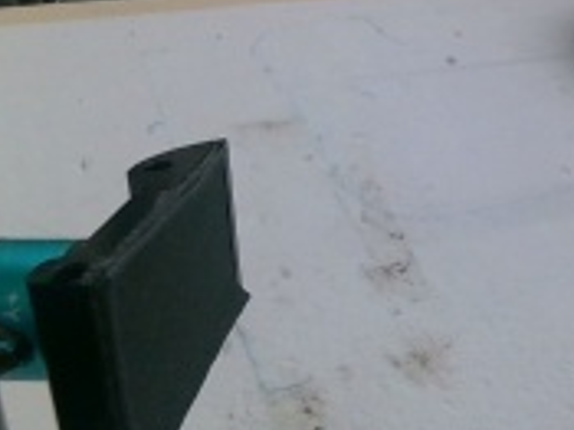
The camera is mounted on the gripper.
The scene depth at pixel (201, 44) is 36.6 centimetres.
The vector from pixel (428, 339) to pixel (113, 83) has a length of 19.6 centimetres.
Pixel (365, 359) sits 20.6 centimetres from the camera.
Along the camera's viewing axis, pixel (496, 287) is 22.6 centimetres out.
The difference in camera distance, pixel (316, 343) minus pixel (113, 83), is -12.3 centimetres.
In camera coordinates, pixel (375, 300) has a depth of 22.3 centimetres.
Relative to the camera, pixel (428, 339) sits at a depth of 21.0 centimetres.
